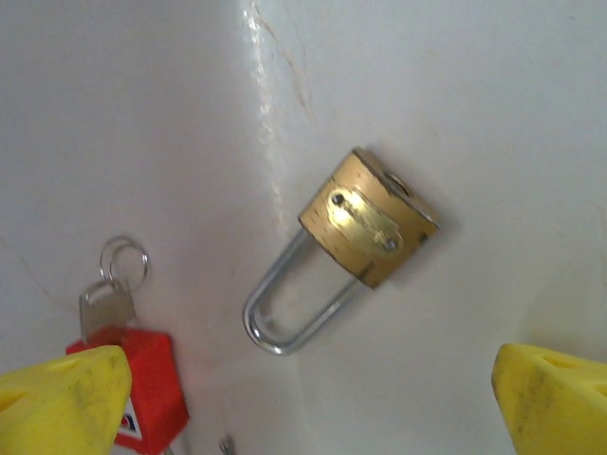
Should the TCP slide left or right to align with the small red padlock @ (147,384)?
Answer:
Left, no doubt.
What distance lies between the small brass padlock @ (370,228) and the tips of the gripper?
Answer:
38 millimetres away.
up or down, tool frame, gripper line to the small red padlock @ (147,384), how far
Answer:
Go 45 millimetres down.
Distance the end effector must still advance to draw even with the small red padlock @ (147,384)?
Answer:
Roughly 33 millimetres ahead of the tips.
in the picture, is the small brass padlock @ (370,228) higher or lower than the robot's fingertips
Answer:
In the picture, the small brass padlock @ (370,228) appears higher than the robot's fingertips.
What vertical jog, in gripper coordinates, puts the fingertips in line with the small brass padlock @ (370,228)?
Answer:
It's 30 millimetres up in the gripper's frame.
